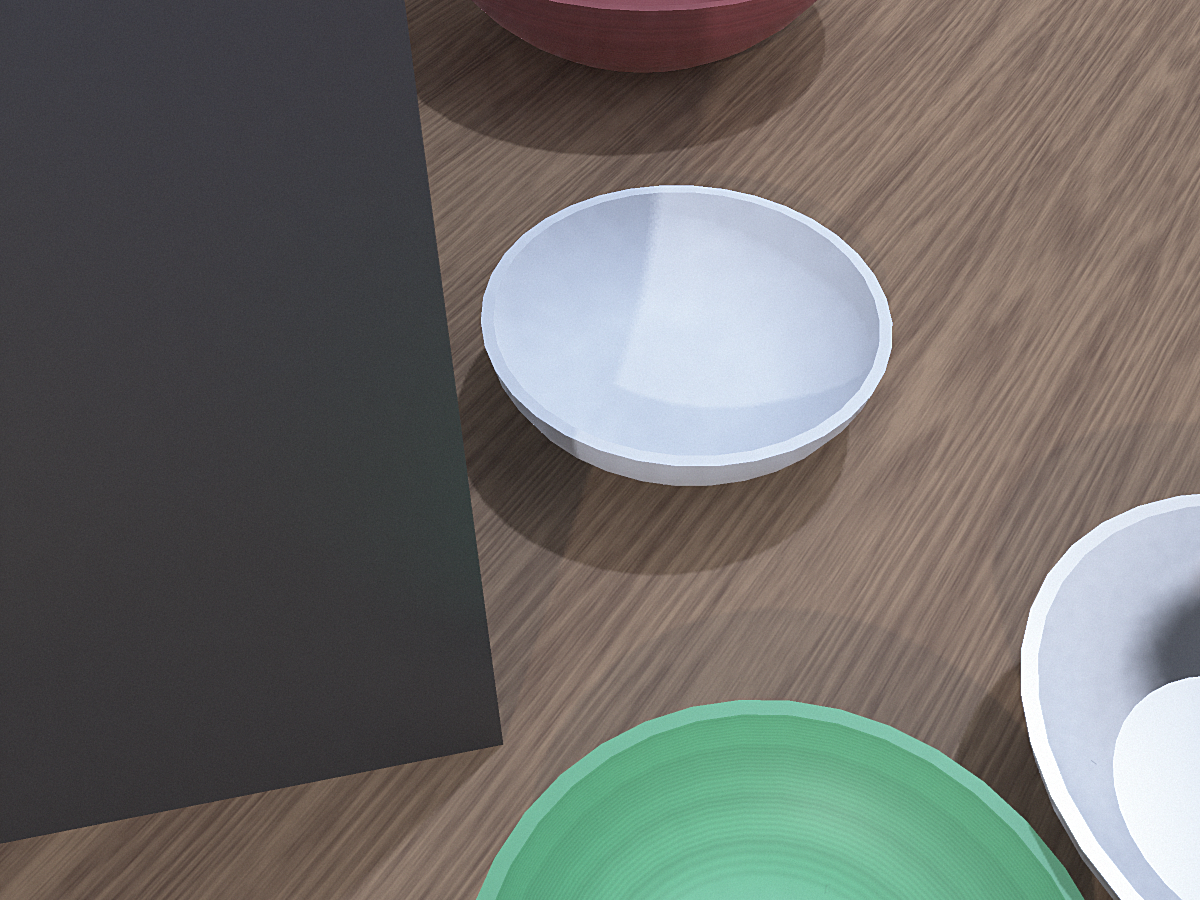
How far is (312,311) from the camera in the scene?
13.9cm

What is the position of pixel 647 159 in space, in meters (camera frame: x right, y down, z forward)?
(0.015, -0.093, 0.367)

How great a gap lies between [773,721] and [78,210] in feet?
0.482

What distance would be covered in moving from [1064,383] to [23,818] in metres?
0.262

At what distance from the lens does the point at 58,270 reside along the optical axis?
0.417 ft

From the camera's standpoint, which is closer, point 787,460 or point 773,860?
point 773,860

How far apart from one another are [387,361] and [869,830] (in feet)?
0.427

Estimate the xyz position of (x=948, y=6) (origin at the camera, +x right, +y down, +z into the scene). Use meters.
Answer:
(0.131, -0.167, 0.431)

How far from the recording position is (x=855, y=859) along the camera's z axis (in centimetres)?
21.2

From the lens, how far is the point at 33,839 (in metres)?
0.221

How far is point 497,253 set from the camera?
33.6 cm

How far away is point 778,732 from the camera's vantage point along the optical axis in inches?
8.38

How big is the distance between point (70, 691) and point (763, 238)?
20.3 centimetres

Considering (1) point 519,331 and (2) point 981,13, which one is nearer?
(1) point 519,331

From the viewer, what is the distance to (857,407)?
257mm

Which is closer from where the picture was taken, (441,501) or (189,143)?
(189,143)

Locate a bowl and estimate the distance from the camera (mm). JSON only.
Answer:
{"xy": [686, 333], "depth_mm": 308}

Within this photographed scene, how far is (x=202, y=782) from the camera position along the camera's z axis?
8.65 inches
